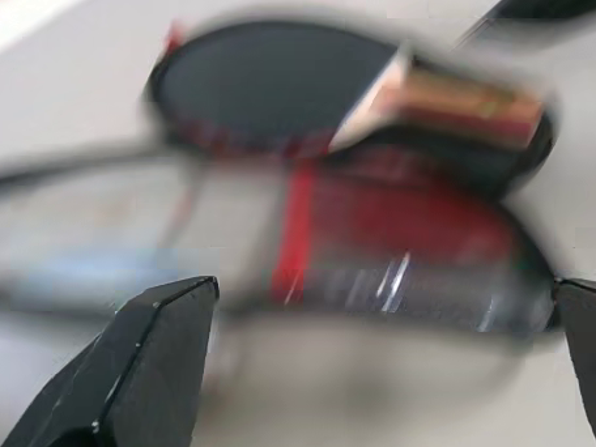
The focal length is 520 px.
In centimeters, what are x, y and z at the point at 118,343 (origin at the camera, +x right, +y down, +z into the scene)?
(-2.4, 1.6, 7.0)

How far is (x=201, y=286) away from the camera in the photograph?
96 mm

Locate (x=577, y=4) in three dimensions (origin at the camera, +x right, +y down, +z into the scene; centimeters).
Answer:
(10.3, -8.2, 18.3)

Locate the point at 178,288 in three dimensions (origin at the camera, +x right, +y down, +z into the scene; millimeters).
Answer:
(-20, 11, 90)

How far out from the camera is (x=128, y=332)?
0.237 feet

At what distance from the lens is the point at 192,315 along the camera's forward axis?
0.294ft

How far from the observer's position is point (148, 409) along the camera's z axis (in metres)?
0.07

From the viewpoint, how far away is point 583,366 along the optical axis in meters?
0.09

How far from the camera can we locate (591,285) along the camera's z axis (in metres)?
0.09

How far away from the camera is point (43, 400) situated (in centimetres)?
6.3

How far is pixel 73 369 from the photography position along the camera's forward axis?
0.221 ft

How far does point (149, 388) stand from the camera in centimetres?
6.9
